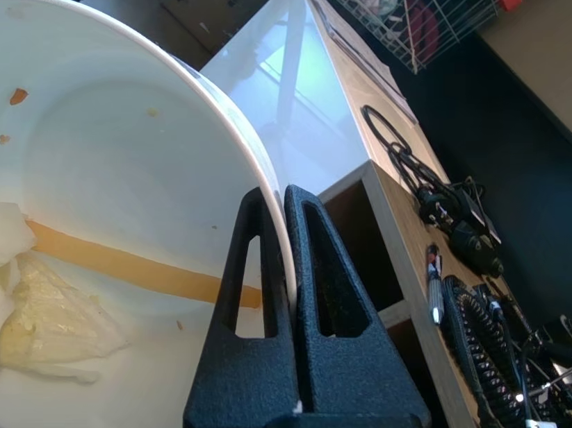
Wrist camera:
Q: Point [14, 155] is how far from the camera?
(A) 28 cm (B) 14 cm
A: B
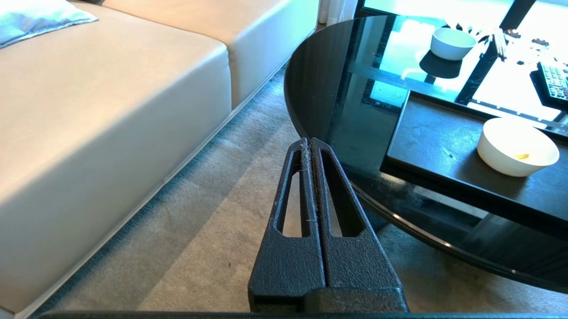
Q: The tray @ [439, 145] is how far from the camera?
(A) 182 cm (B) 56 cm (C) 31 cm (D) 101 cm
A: B
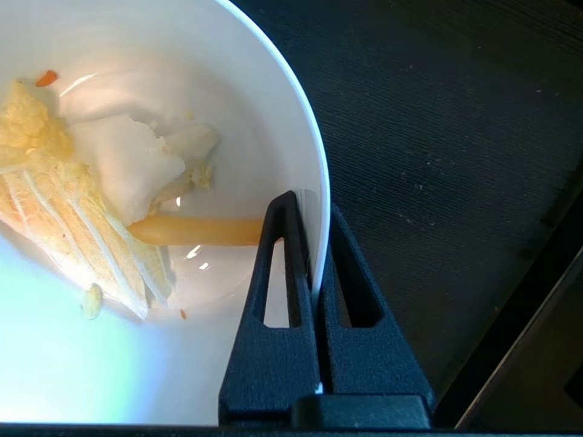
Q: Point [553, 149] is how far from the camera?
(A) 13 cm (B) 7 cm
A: A
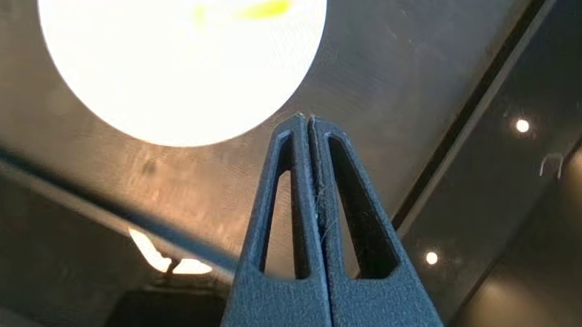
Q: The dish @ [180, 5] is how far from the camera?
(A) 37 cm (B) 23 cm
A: B
